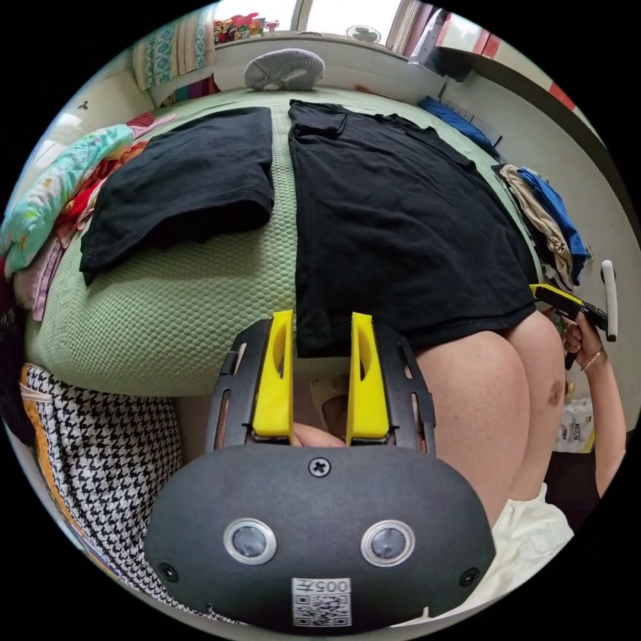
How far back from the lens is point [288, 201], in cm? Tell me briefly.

Looking through the camera, point [288, 201] is about 21.9 centimetres away.

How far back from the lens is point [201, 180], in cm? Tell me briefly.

Looking through the camera, point [201, 180] is about 17.5 centimetres away.

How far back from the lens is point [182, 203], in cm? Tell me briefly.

Looking through the camera, point [182, 203] is about 16.1 centimetres away.

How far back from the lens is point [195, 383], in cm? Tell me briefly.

Looking through the camera, point [195, 383] is about 19.9 centimetres away.

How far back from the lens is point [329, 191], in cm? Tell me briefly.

Looking through the camera, point [329, 191] is about 21.3 centimetres away.

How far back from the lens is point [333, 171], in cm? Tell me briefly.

Looking through the camera, point [333, 171] is about 22.6 centimetres away.

